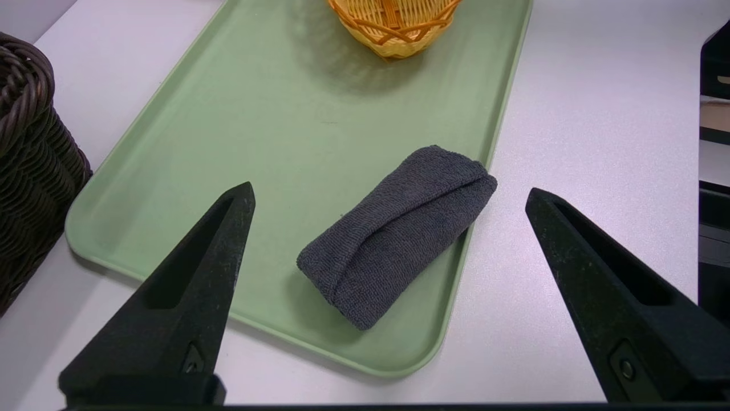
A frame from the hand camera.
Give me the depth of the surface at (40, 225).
24.0 centimetres.

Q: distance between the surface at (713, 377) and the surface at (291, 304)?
20.2 centimetres.

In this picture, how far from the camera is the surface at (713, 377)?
6.1 centimetres.

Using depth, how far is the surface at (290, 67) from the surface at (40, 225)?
21.3 centimetres.

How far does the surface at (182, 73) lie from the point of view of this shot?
31.5 centimetres.

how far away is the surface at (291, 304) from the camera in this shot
23.1 centimetres.

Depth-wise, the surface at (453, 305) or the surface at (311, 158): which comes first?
The surface at (453, 305).

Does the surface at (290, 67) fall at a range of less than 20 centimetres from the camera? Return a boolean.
False

